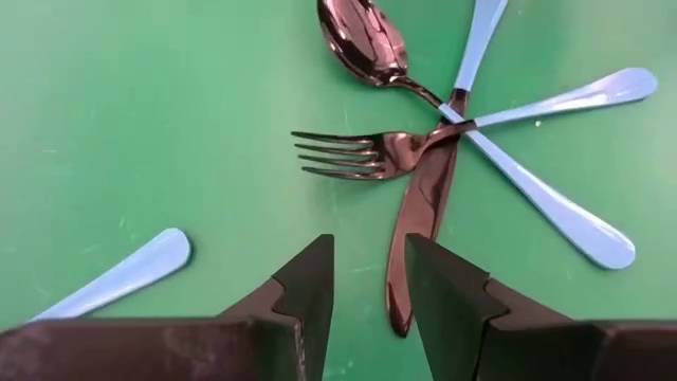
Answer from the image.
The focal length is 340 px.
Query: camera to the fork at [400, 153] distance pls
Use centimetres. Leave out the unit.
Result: 17.1
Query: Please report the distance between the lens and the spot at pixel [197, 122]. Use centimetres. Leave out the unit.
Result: 18.4
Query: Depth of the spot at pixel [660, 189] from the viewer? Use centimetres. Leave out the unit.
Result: 16.3
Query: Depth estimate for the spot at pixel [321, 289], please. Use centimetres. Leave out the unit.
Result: 7.8
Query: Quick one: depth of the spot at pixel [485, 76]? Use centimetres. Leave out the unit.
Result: 19.4
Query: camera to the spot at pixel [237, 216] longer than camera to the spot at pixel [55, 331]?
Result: Yep
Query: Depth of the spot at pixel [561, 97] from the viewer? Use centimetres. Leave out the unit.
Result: 18.5
